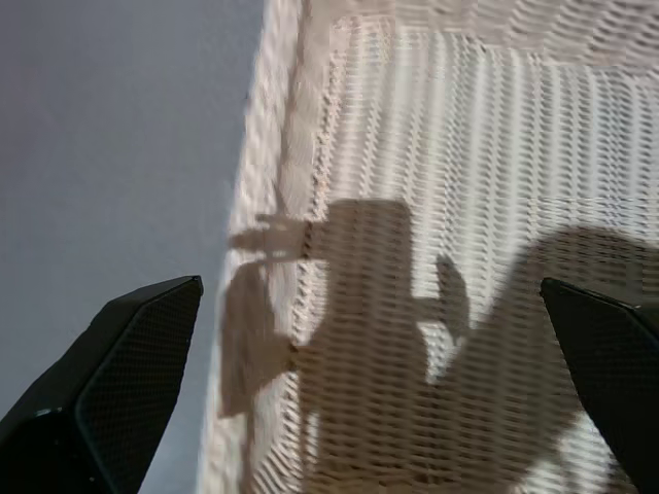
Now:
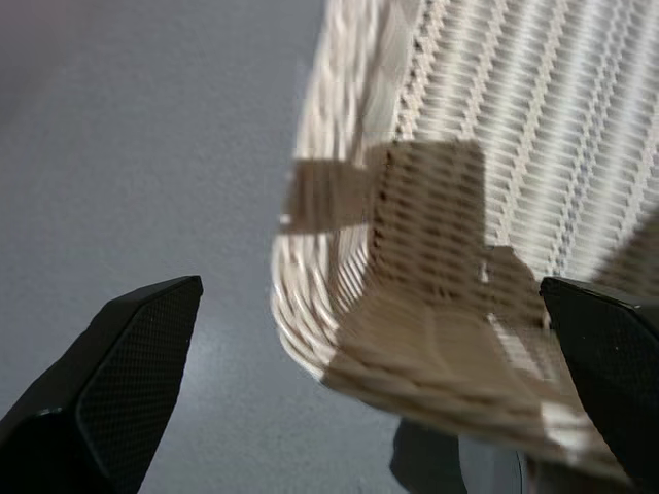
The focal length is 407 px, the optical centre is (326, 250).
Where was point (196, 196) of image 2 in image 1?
hidden
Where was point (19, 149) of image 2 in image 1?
out of view
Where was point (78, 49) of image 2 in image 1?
out of view
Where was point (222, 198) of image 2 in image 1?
hidden
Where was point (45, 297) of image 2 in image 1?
out of view
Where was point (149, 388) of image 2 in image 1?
on the gripper
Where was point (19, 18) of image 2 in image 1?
out of view
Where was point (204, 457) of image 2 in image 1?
out of view
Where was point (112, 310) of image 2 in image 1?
on the gripper
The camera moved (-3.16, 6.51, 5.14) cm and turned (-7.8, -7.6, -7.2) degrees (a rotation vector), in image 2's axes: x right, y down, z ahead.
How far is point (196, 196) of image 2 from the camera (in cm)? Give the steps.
In image 1: hidden, so can't triangulate
Depth ≈ 59.2 cm
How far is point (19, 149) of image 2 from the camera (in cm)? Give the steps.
In image 1: out of view, so can't triangulate
Depth ≈ 64.7 cm
